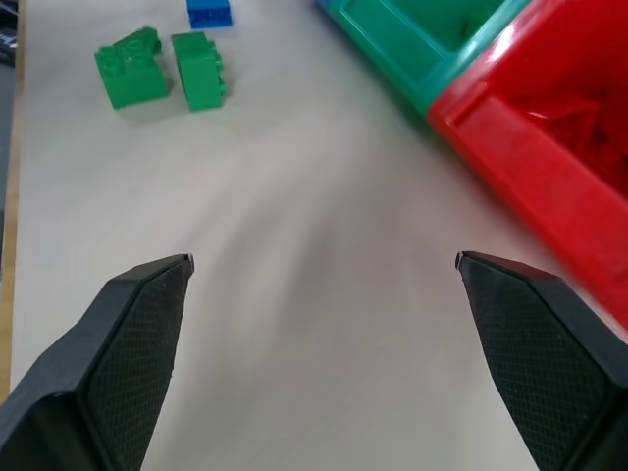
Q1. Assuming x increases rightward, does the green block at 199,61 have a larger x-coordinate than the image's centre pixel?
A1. no

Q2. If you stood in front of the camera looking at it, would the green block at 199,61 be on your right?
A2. yes

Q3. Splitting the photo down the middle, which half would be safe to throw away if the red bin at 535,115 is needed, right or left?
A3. left

